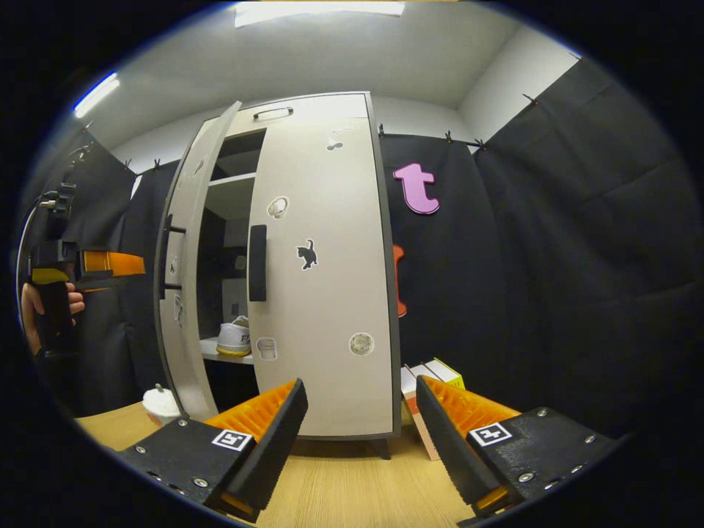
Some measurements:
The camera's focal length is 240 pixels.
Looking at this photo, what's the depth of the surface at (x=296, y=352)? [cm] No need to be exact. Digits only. 38
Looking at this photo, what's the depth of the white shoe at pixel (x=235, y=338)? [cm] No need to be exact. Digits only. 43
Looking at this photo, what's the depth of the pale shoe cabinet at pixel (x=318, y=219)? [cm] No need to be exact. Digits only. 42
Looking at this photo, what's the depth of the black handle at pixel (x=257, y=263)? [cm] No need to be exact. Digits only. 37
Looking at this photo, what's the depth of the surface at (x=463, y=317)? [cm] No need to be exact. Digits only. 80
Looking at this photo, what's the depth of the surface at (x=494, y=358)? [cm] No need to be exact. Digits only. 74
